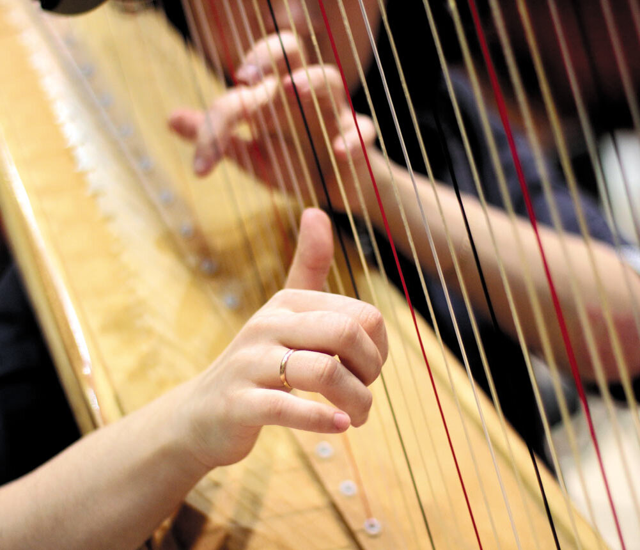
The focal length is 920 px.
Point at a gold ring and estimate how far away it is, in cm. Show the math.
Pixel: (284, 368)
Edges: (284, 386), (287, 350)
Size in the image = √((287 − 284)² + (386 − 350)²) = 36 px
Physical size ≈ 1.9 cm
Depth = focal length × physical size ÷ size in the image = 920 × 1.9 ÷ 36 = 48.6 cm
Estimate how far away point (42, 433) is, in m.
0.70
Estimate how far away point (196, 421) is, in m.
0.52
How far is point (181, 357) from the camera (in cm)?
68.8
